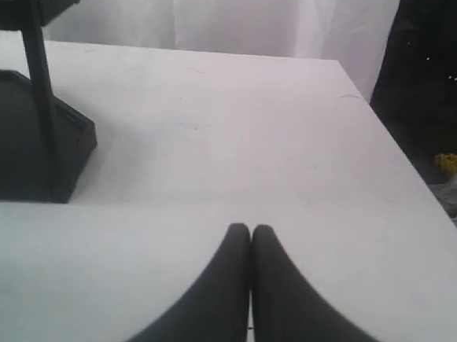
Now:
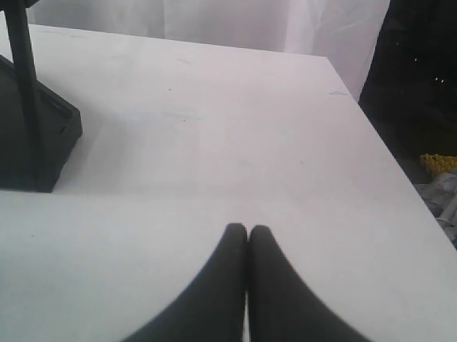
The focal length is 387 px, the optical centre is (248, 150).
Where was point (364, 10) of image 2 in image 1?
[372, 13]
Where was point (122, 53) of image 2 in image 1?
[134, 65]
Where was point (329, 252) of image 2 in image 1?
[343, 257]
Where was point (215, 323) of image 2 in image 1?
on the gripper
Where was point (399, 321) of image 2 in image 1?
[416, 325]
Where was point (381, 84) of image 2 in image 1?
[394, 85]
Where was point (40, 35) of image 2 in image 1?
[56, 51]
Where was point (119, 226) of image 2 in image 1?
[135, 234]
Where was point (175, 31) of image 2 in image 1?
[184, 41]
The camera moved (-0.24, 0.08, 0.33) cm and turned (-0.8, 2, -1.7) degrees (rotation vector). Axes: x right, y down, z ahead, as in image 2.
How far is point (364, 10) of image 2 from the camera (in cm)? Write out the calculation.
Same point in image 1: (372, 13)
Lens distortion: small
Without the rotation = (372, 13) rotated by (0.8, -2, 1.7) degrees = (362, 12)
Disparity in x = 362 - 364 = -2 px, too small to triangulate
Depth ≈ 75.0 cm
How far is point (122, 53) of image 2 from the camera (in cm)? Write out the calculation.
Same point in image 1: (134, 65)
Lens distortion: small
Without the rotation = (134, 65) rotated by (0.8, -2, 1.7) degrees = (121, 55)
Disparity in y = 55 - 53 = 2 px, too small to triangulate
Depth ≈ 64.5 cm
